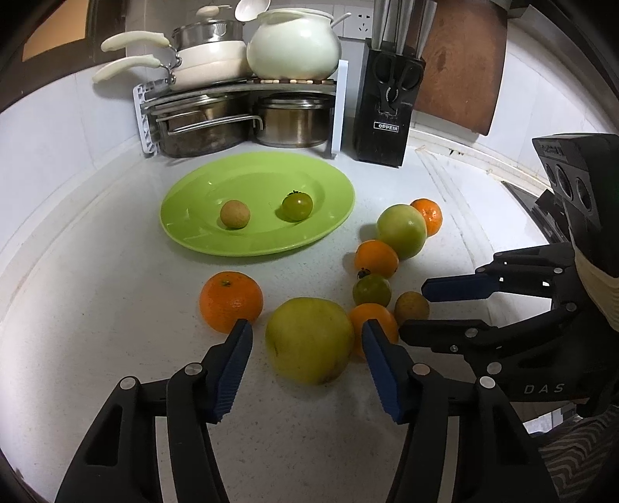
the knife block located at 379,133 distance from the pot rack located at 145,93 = 457 mm.
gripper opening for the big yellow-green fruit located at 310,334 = 45 mm.
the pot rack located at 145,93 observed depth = 297 mm.
